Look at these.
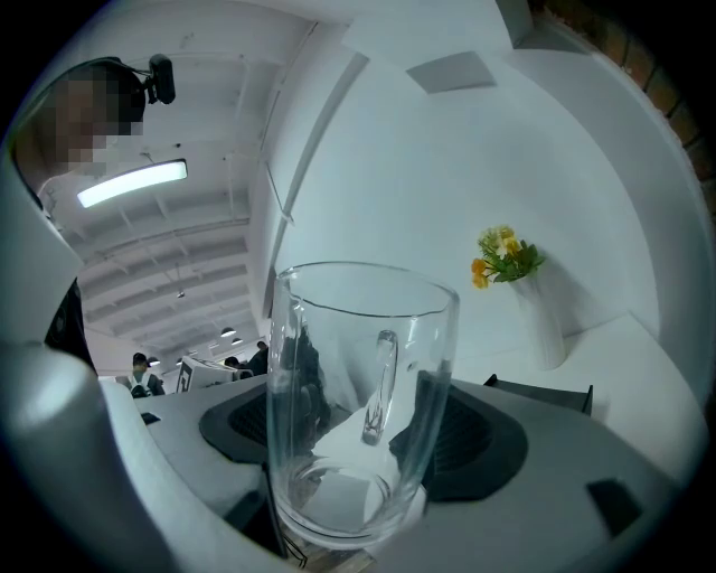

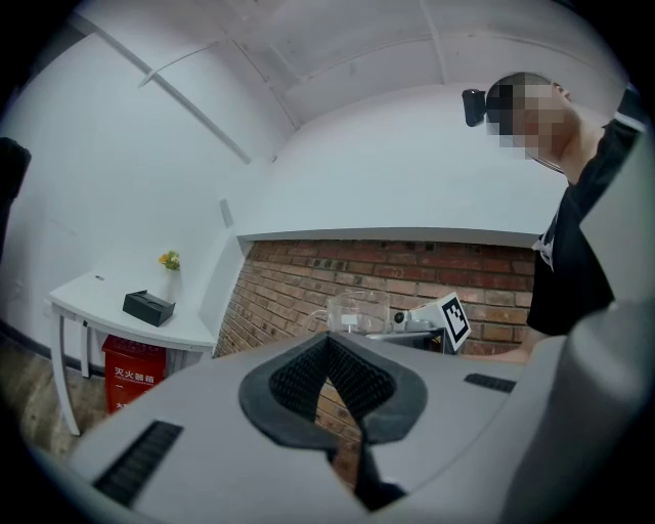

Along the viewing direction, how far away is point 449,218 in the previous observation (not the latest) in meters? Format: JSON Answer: {"value_m": 0.471}
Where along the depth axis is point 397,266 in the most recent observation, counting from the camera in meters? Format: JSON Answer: {"value_m": 0.580}
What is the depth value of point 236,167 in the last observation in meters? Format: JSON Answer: {"value_m": 1.162}
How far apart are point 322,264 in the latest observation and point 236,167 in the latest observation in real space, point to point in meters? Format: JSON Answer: {"value_m": 1.241}
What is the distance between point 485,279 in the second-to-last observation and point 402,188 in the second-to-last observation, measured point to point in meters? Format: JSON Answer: {"value_m": 0.444}
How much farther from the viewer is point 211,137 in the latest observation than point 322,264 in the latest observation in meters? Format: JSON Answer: {"value_m": 0.137}
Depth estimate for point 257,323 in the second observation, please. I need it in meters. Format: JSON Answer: {"value_m": 0.835}
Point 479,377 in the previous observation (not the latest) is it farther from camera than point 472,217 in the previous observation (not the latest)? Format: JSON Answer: {"value": true}
